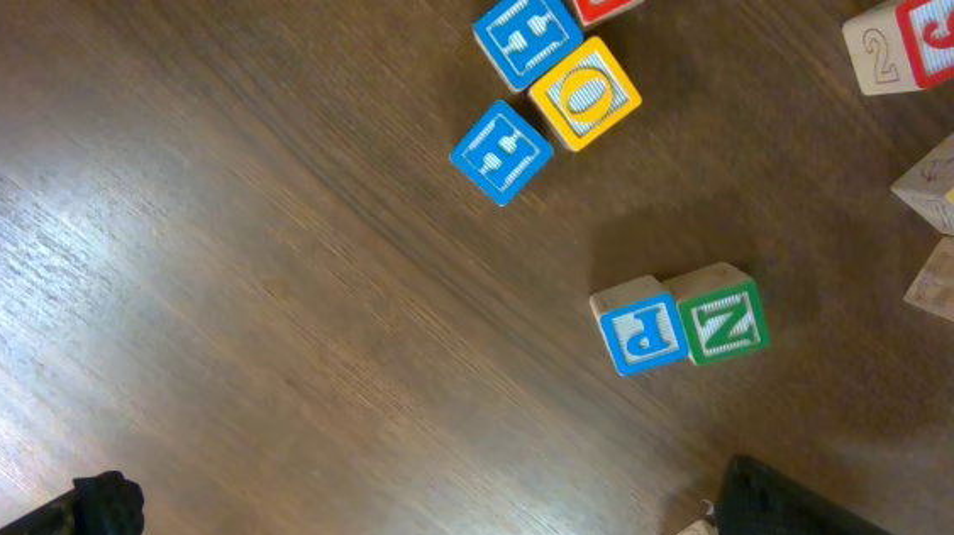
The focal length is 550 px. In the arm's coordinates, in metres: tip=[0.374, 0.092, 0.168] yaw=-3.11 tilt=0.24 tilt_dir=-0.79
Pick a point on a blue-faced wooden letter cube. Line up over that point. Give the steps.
Blue-faced wooden letter cube: at (636, 312)
Spot straight below the gripper: (472, 275)
Error right in the picture ≈ 0.069 m
Error up in the picture ≈ -0.004 m
Picture right, in the arm's axes = (cos(yaw), sin(yaw)) = (cos(-3.11), sin(-3.11)) = (-1.000, -0.032)
Picture up, in the arm's axes = (-sin(yaw), cos(yaw)) = (0.032, -1.000)
Move = error right * picture right + error up * picture up = 0.069 * (-1.000, -0.032) + (-0.004) * (0.032, -1.000) = (-0.069, 0.002) m
New position = tip + move = (0.374, 0.092) + (-0.069, 0.002) = (0.305, 0.094) m
Length of the move = sqrt((-0.069)^2 + 0.002^2) = 0.069 m
Lined up before moving (within 0.02 m)? 0.069 >= 0.02, so no
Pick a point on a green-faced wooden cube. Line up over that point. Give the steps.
Green-faced wooden cube: at (714, 293)
Spot straight below the gripper: (472, 275)
Error right in the picture ≈ 0.097 m
Error up in the picture ≈ 0.005 m (measured parallel to the ground, though from here the point appears below the landing spot)
Picture right, in the arm's axes = (cos(yaw), sin(yaw)) = (cos(-3.11), sin(-3.11)) = (-1.000, -0.032)
Picture up, in the arm's axes = (-sin(yaw), cos(yaw)) = (0.032, -1.000)
Move = error right * picture right + error up * picture up = 0.097 * (-1.000, -0.032) + 0.005 * (0.032, -1.000) = (-0.097, -0.008) m
New position = tip + move = (0.374, 0.092) + (-0.097, -0.008) = (0.277, 0.084) m
Length of the move = sqrt((-0.097)^2 + (-0.008)^2) = 0.097 m
Lined up before moving (within 0.02 m)? 0.097 >= 0.02, so no
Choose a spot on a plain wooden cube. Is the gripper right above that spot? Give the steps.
Plain wooden cube: at (926, 185)
Spot straight below the gripper: (472, 275)
Error right in the picture ≈ 0.170 m
Error up in the picture ≈ 0.049 m
Picture right, in the arm's axes = (cos(yaw), sin(yaw)) = (cos(-3.11), sin(-3.11)) = (-1.000, -0.032)
Picture up, in the arm's axes = (-sin(yaw), cos(yaw)) = (0.032, -1.000)
Move = error right * picture right + error up * picture up = 0.170 * (-1.000, -0.032) + 0.049 * (0.032, -1.000) = (-0.168, -0.054) m
New position = tip + move = (0.374, 0.092) + (-0.168, -0.054) = (0.206, 0.038) m
Length of the move = sqrt((-0.168)^2 + (-0.054)^2) = 0.176 m
Lined up (within 0.02 m)? 0.176 >= 0.02, so no
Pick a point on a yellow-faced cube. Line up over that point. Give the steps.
Yellow-faced cube: at (583, 93)
Spot straight below the gripper: (472, 275)
Error right in the picture ≈ 0.041 m
Error up in the picture ≈ 0.079 m
Picture right, in the arm's axes = (cos(yaw), sin(yaw)) = (cos(-3.11), sin(-3.11)) = (-1.000, -0.032)
Picture up, in the arm's axes = (-sin(yaw), cos(yaw)) = (0.032, -1.000)
Move = error right * picture right + error up * picture up = 0.041 * (-1.000, -0.032) + 0.079 * (0.032, -1.000) = (-0.038, -0.080) m
New position = tip + move = (0.374, 0.092) + (-0.038, -0.080) = (0.336, 0.012) m
Length of the move = sqrt((-0.038)^2 + (-0.080)^2) = 0.089 m
Lined up before moving (within 0.02 m)? 0.089 >= 0.02, so no
